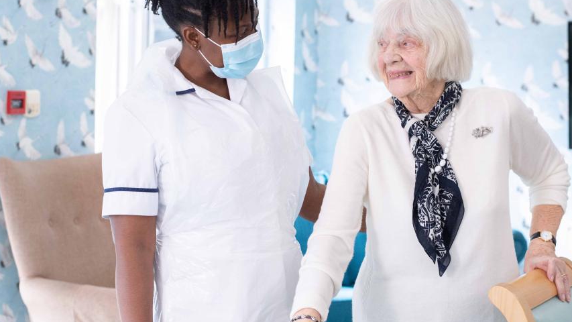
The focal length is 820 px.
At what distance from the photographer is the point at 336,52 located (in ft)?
16.6

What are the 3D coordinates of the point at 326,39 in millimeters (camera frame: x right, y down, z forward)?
(252, -745, 5081)

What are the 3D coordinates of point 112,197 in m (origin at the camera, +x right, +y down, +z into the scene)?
(-0.31, 0.06, 1.47)

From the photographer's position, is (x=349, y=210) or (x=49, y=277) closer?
(x=349, y=210)

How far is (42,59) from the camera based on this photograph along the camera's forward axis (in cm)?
327

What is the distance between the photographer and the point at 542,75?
14.6 feet

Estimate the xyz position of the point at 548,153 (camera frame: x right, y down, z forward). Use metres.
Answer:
(0.53, -0.02, 1.65)

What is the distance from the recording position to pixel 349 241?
4.75 feet

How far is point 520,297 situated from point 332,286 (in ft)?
1.02

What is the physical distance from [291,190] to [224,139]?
0.19m

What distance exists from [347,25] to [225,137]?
358 cm

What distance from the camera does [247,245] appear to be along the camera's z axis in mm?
1561

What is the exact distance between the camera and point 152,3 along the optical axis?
1626 mm

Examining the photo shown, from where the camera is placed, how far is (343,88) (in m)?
5.07

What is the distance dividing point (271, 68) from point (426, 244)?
0.61 m

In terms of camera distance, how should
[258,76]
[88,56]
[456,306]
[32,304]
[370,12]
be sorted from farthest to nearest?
[370,12]
[88,56]
[32,304]
[258,76]
[456,306]

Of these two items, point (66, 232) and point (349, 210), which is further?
point (66, 232)

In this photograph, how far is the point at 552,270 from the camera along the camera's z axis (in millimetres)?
1523

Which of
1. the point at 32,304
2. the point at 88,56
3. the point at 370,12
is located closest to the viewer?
the point at 32,304

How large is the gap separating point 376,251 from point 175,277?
0.39 metres

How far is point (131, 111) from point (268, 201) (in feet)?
1.02

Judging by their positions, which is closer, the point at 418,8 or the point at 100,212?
the point at 418,8

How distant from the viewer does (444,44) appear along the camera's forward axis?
4.87 ft
